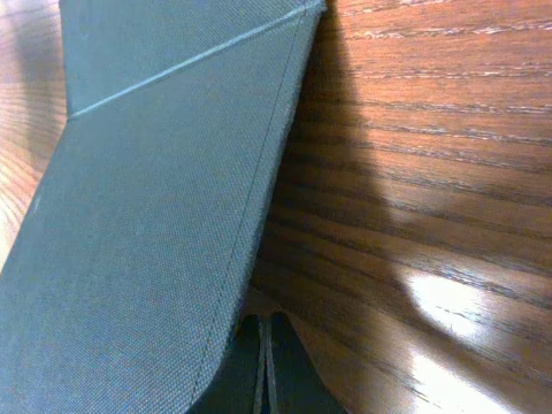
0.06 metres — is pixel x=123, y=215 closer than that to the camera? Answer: No.
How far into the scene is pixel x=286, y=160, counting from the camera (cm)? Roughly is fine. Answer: Around 12 centimetres.
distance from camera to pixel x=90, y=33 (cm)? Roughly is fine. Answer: Around 21 centimetres.
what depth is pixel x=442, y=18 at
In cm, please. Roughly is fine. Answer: Around 9 centimetres.
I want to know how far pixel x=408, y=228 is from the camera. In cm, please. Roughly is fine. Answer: Around 9 centimetres.
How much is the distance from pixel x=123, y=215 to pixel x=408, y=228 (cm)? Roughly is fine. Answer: Around 10 centimetres.
